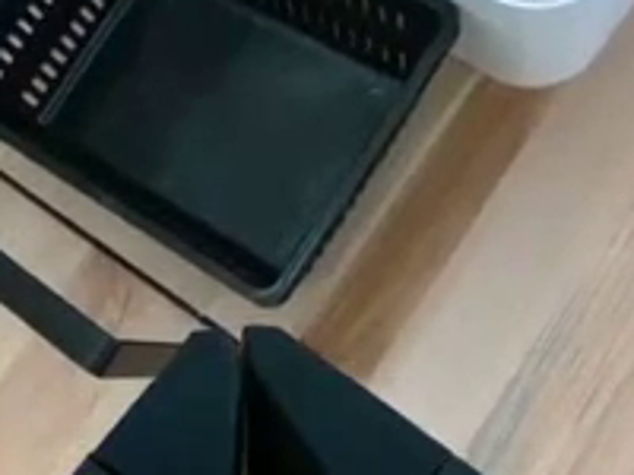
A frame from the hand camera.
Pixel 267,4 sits 42.3 cm from the camera.
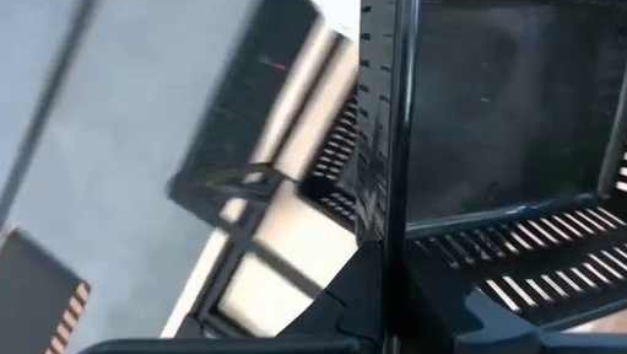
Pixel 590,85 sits 20.8 cm from the camera.
